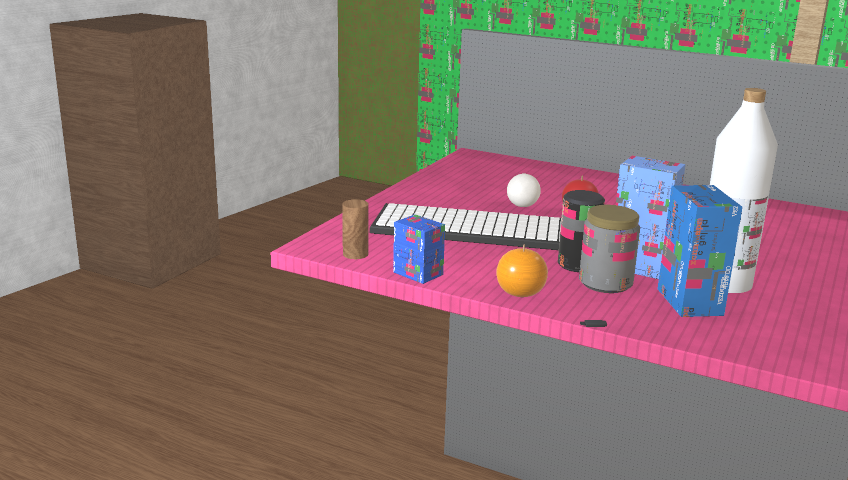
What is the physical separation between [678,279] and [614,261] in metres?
0.098

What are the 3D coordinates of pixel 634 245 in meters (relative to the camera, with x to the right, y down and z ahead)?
(0.321, 0.008, 1.367)

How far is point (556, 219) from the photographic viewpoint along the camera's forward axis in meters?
1.640

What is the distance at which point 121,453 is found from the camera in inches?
95.29

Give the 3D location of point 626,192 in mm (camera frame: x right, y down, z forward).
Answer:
(321, -75, 1423)

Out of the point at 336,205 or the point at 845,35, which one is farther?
the point at 336,205

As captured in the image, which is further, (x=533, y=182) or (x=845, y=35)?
(x=845, y=35)

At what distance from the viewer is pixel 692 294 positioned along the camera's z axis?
130.5 cm

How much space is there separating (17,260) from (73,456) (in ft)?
3.860

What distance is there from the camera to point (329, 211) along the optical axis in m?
4.227

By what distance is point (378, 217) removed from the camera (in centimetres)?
163.3

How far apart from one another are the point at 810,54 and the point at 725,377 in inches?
74.70

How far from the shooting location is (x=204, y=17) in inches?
147.64

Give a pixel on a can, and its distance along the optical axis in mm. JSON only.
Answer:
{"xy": [575, 226], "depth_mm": 1431}

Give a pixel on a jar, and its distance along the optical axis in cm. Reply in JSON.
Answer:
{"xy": [609, 248], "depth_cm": 135.6}

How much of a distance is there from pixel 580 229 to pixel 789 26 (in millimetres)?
2289

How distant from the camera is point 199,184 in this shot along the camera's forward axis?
3506 millimetres

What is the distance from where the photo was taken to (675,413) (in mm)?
2094

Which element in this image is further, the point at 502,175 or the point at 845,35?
the point at 845,35
